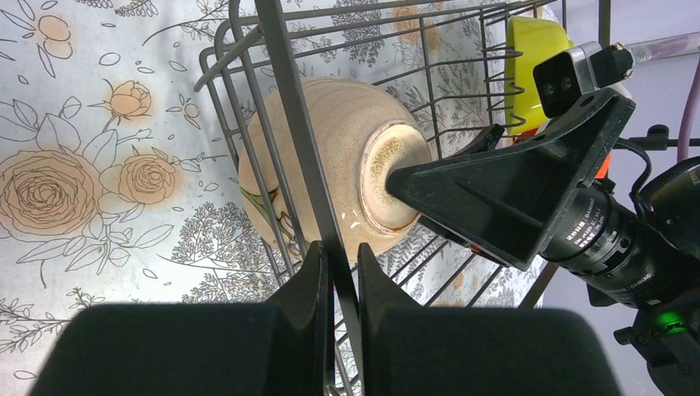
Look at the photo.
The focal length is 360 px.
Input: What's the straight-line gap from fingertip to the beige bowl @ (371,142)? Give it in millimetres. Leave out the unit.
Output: 55
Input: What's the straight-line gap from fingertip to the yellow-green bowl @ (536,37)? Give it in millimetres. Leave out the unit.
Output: 264
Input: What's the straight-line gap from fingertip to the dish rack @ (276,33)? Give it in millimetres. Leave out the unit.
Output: 85
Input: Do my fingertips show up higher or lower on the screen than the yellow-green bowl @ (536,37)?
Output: lower
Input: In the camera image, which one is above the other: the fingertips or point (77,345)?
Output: the fingertips
